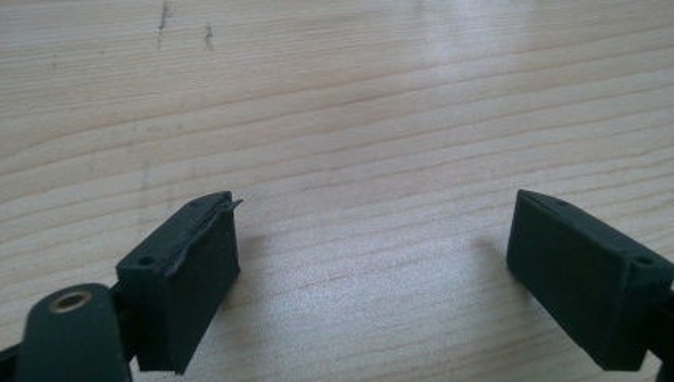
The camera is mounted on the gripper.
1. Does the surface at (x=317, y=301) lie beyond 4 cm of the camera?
Yes
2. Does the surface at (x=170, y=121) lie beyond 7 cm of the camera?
Yes
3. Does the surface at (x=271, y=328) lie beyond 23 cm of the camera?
No
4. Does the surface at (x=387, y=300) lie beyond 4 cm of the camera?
Yes
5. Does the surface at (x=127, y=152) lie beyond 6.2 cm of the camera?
Yes
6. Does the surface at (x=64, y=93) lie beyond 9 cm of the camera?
Yes
